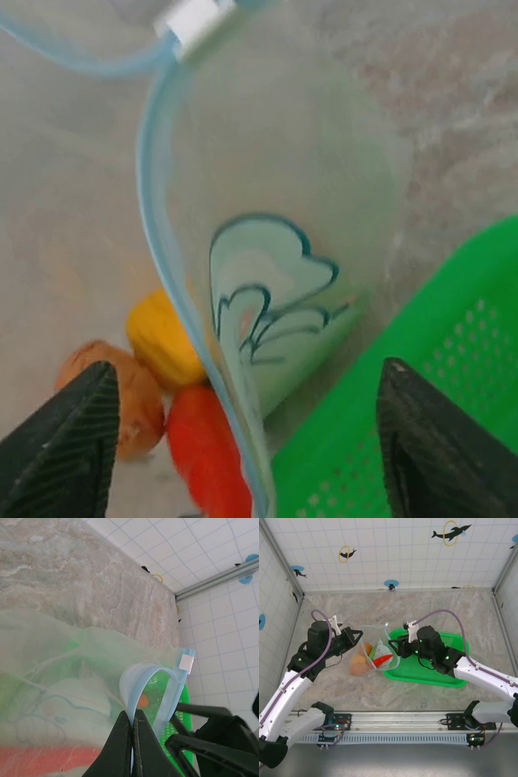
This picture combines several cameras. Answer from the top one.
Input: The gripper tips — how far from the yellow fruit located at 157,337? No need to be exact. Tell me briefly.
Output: Looks like 205 millimetres.
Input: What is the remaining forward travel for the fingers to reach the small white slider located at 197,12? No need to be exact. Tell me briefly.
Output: The small white slider located at 197,12: 26 millimetres.
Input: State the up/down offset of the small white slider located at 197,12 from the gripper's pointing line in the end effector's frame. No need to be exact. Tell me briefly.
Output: About 62 millimetres up.
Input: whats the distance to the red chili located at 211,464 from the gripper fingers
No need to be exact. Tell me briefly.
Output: 139 millimetres from the fingertips.
